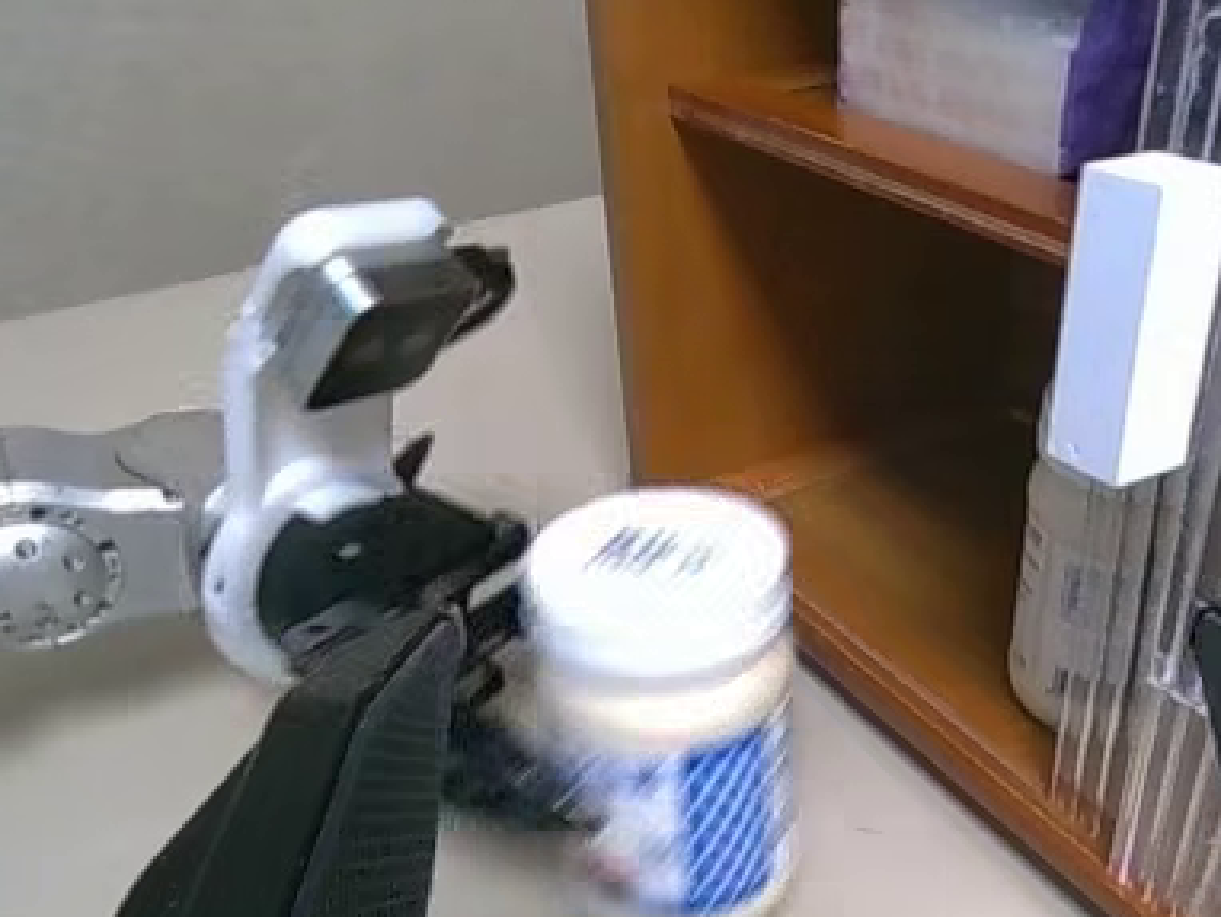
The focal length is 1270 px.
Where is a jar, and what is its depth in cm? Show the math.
Location: (653, 589)
Edge pixels: (538, 724), (787, 710)
Span in pixels = sqrt((787 - 538)^2 + (724 - 710)^2) = 249 px
Actual span ≈ 5.0 cm
Distance = focal length * actual span / span in pixels = 1270 * 5.0 / 249 = 25.5 cm
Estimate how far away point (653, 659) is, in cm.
23.6
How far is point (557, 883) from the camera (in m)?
0.308
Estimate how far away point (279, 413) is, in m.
0.301
